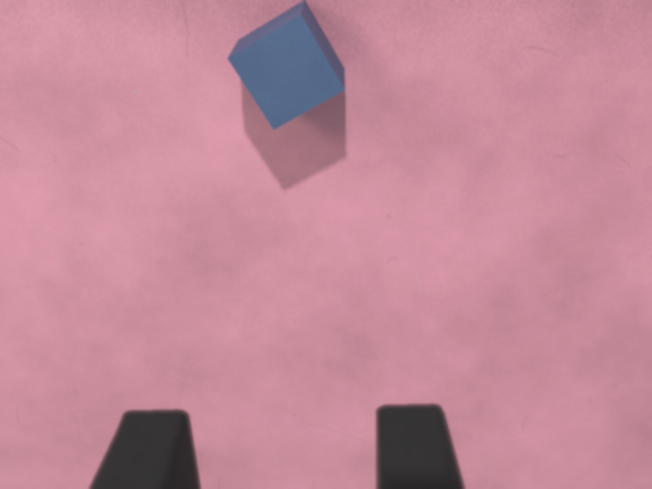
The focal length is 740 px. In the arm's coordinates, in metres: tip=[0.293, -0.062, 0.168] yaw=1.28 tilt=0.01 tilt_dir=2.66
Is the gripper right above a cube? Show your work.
Cube: pixel (288, 65)
Where the gripper would land: (321, 85)
Gap right in the picture ≈ -0.010 m
Gap up in the picture ≈ 0.015 m
Picture right, in the arm's axes = (cos(yaw), sin(yaw)) = (cos(1.28), sin(1.28)) = (0.287, 0.958)
Picture up, in the arm's axes = (-sin(yaw), cos(yaw)) = (-0.958, 0.287)
Move = gap right × picture right + gap up × picture up = -0.010 × (0.287, 0.958) + 0.015 × (-0.958, 0.287) = (-0.017, -0.005) m
Goal = tip + move = (0.293, -0.062) + (-0.017, -0.005) = (0.276, -0.067) m
Length of the move = √((-0.017)² + (-0.005)²) = 0.018 m
Lined up (within 0.02 m)? 0.018 < 0.02, so yes
